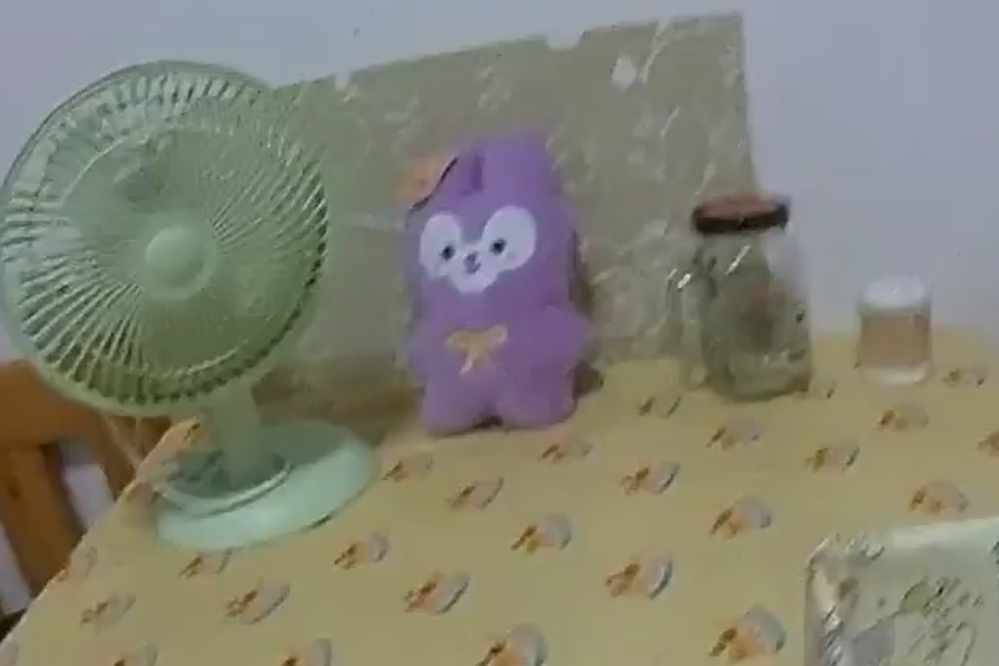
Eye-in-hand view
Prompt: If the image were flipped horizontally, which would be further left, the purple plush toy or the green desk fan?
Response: The purple plush toy

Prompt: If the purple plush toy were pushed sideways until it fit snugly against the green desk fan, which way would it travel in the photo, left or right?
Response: Left

